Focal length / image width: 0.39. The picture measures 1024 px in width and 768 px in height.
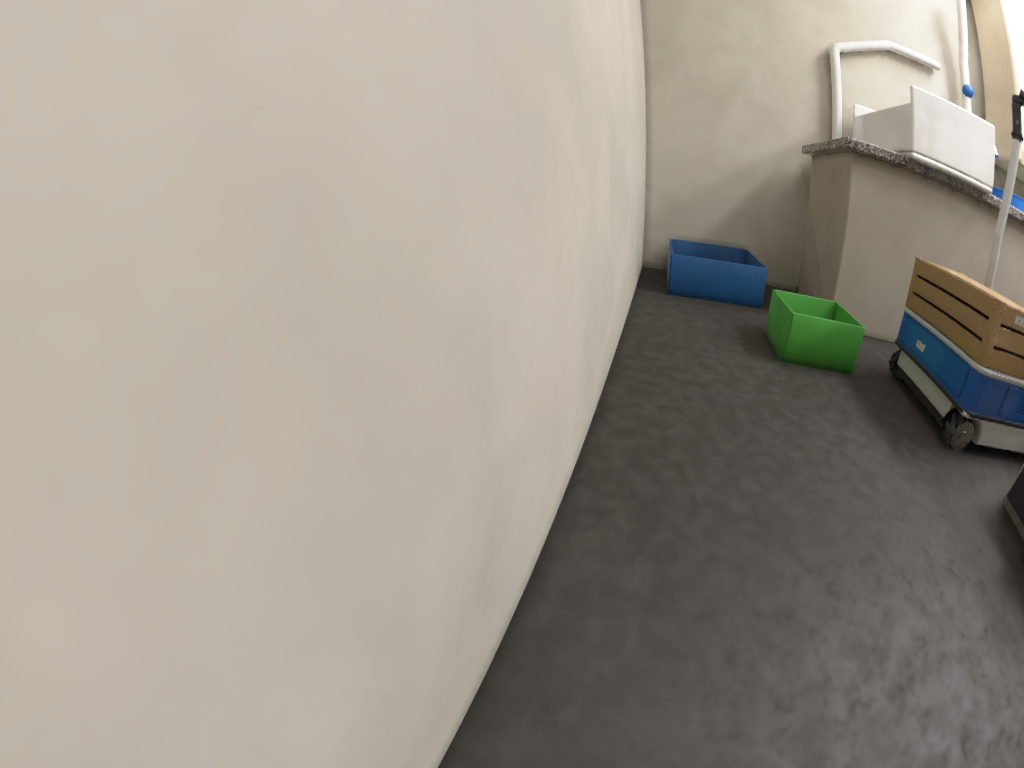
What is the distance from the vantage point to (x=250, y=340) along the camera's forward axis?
10.9 centimetres

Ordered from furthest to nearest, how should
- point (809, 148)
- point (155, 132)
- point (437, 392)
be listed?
point (809, 148) > point (437, 392) > point (155, 132)

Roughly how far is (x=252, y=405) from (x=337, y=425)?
0.148 ft

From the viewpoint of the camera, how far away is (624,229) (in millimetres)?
1109

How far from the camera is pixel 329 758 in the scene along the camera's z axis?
0.14 m

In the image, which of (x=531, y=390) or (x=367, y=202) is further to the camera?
(x=531, y=390)

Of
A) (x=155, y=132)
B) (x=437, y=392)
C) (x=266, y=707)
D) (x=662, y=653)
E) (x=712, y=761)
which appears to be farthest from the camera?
(x=662, y=653)

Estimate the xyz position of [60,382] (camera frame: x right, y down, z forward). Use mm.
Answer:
(-106, 0, 51)

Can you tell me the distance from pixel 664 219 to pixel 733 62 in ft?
3.59

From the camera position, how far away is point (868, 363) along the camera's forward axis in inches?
44.60

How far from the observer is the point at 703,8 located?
4.512 feet

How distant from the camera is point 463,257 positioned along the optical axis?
23.5 centimetres

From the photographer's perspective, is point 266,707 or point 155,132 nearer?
point 155,132

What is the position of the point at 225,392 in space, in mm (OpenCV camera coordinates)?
(-88, 3, 102)

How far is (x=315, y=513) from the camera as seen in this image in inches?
5.76

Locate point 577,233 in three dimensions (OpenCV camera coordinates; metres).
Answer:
(0.089, -0.205, 0.518)

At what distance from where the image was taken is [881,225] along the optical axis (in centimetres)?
111.7

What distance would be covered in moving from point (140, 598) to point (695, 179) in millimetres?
2525

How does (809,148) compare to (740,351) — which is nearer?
(740,351)

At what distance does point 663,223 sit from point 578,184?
6.422 ft

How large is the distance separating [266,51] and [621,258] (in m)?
1.13

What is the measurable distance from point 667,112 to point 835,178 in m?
1.01

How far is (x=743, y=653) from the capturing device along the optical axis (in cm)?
40.2
